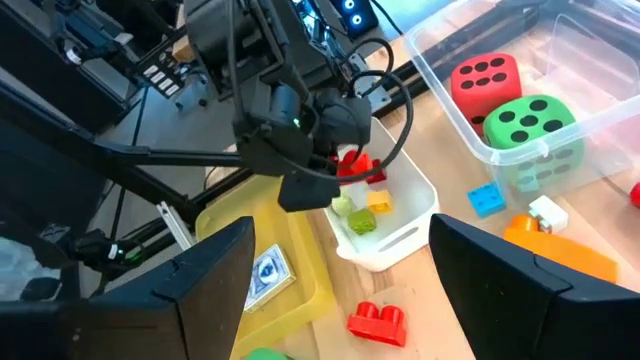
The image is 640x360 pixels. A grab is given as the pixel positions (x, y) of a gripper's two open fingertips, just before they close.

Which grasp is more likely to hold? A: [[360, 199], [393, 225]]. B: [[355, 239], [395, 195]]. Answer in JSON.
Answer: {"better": "A", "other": "blocked"}

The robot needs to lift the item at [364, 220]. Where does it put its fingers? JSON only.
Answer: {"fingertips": [[360, 205], [389, 227]]}

